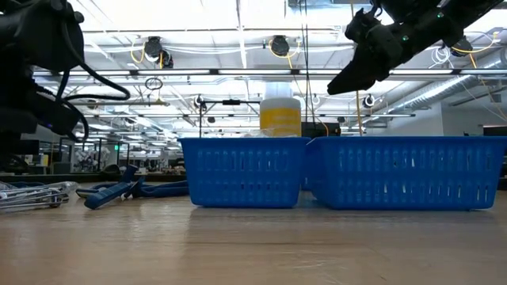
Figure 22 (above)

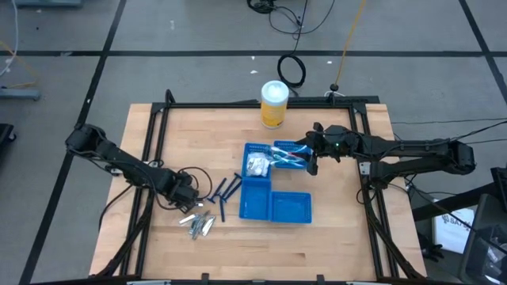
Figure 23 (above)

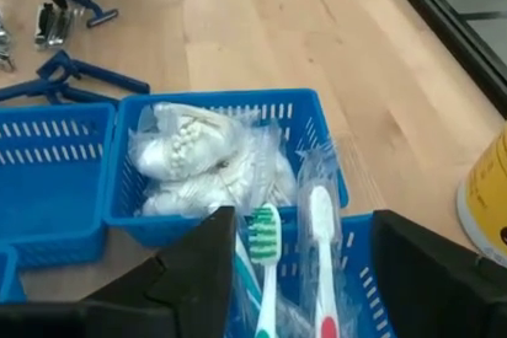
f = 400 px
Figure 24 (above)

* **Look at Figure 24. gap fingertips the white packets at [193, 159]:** 0.139 metres
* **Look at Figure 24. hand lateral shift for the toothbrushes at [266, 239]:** 0.009 metres left
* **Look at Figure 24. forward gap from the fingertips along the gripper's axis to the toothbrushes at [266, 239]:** 0.078 metres
